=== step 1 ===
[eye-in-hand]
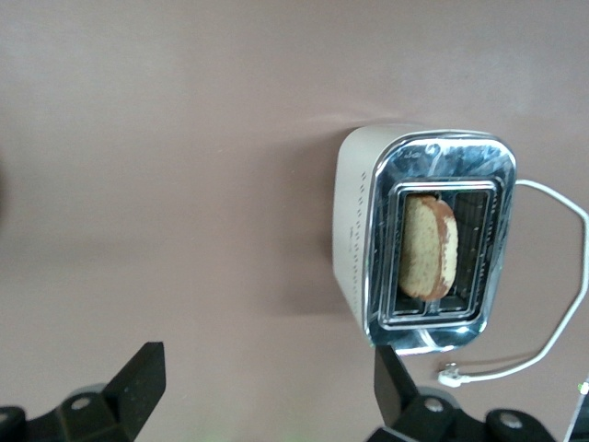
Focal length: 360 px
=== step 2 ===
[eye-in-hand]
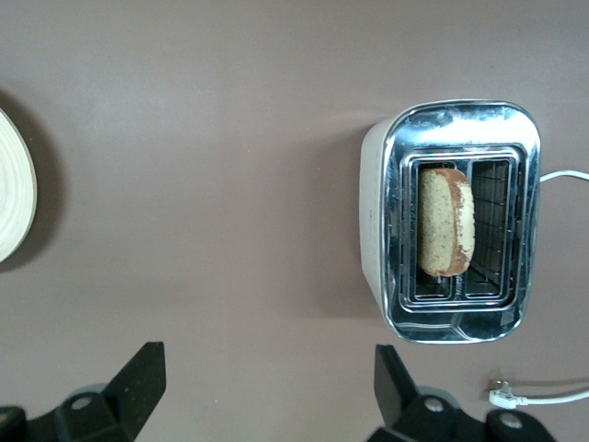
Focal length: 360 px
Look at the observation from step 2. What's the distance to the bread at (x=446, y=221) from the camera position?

33.0 cm

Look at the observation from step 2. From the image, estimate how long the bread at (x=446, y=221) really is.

10.4 cm

